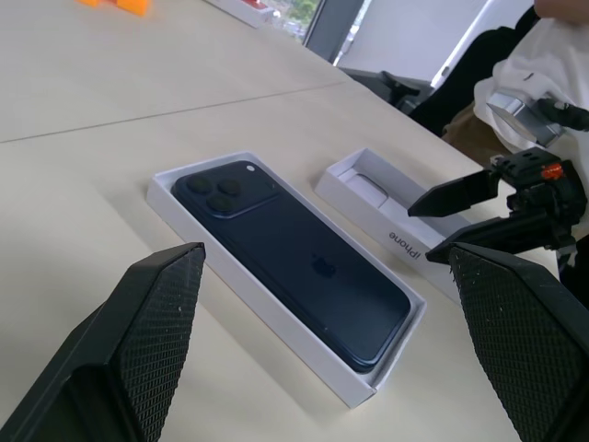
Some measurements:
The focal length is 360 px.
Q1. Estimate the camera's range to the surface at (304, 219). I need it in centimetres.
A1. 25 centimetres

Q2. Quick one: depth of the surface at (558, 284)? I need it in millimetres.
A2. 70 millimetres

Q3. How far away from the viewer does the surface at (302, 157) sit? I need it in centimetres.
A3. 35 centimetres

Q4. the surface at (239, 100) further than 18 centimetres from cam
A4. yep

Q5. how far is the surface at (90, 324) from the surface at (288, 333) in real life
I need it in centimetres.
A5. 13 centimetres

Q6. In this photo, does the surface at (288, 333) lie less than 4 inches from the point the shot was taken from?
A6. nope

